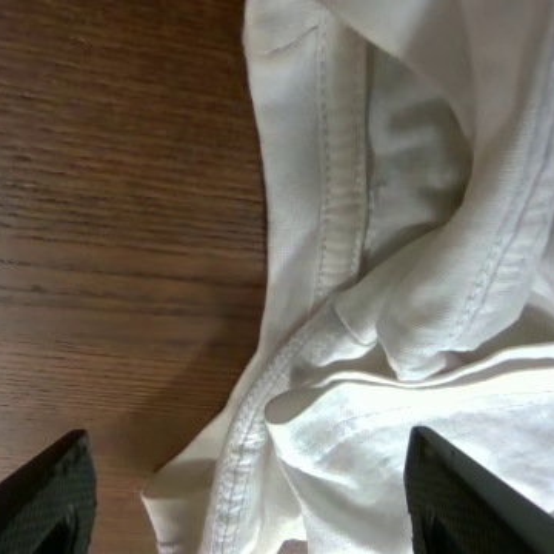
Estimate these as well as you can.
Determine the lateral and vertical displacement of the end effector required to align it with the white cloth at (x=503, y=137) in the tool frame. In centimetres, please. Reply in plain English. To center the white cloth at (x=503, y=137) on the tool axis, the gripper moves 4.1 centimetres to the right and 5.7 centimetres up.
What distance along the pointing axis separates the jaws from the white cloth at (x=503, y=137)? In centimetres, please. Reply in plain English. The fingertips would draw level with the white cloth at (x=503, y=137) after a forward move of 1.1 centimetres.
